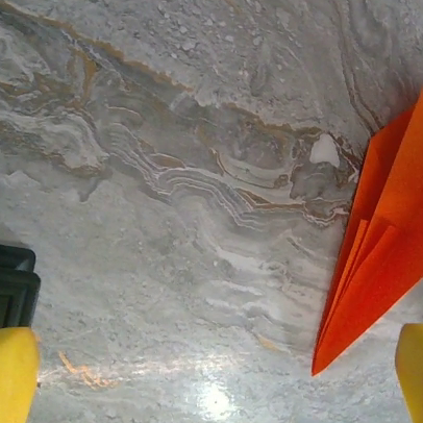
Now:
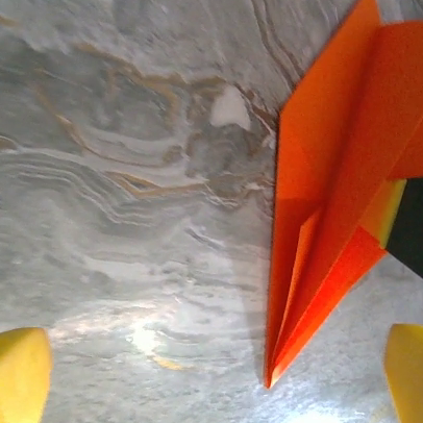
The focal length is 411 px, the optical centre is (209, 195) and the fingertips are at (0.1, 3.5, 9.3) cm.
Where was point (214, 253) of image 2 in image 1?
[307, 260]
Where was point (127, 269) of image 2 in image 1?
[244, 261]
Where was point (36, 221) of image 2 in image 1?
[190, 217]
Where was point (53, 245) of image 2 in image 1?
[198, 235]
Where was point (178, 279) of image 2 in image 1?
[279, 276]
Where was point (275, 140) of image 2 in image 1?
[358, 176]
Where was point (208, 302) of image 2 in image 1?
[301, 300]
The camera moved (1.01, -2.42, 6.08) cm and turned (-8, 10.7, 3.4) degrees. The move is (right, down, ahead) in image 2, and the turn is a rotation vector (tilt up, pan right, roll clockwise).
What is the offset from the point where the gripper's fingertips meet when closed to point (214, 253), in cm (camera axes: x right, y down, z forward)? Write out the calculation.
In image 1: (307, 260)
Lens distortion: small
Without the rotation = (307, 260) rotated by (8, -10.7, -3.4) degrees = (230, 198)
Disparity in y = 198 - 253 = -55 px
Pixels from centre = 198 - 195 = 3 px
Depth = (focal length · move down - pixels from centre · move ahead) / disparity = (411 · (-2.42) - 3 · 6.08) / (-55) = (-994.62 - 18.24) / (-55) = -1012.86 / (-55) = 18.4 cm
Right of the camera = (x - centre x) · depth / focal length = (214 - 209) · 18.4 / 411 = 0.2 cm
Down from the camera = (y - centre y) · depth / focal length = (253 - 195) · 18.4 / 411 = 2.6 cm
Offset = (right, down, depth) - fingertips = (0.2, 2.6, 18.4) - (0.1, 3.5, 9.3) = (0.1, -0.9, 9.1) cm
Would closing now pinch that exact spot? no
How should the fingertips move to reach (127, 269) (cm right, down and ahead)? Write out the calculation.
In image 1: (244, 261)
Lens distortion: small
Without the rotation = (244, 261) rotated by (8, -10.7, -3.4) degrees = (169, 203)
Disparity in y = 203 - 269 = -66 px
Pixels from centre = 203 - 195 = 8 px
Depth = (focal length · move down - pixels from centre · move ahead) / disparity = (411 · (-2.42) - 8 · 6.08) / (-66) = (-994.62 - 48.64) / (-66) = -1043.26 / (-66) = 15.8 cm
Right of the camera = (x - centre x) · depth / focal length = (127 - 209) · 15.8 / 411 = -3.2 cm
Down from the camera = (y - centre y) · depth / focal length = (269 - 195) · 15.8 / 411 = 2.8 cm
Offset = (right, down, depth) - fingertips = (-3.2, 2.8, 15.8) - (0.1, 3.5, 9.3) = (-3.3, -0.7, 6.5) cm
Would closing now pinch that exact spot? no
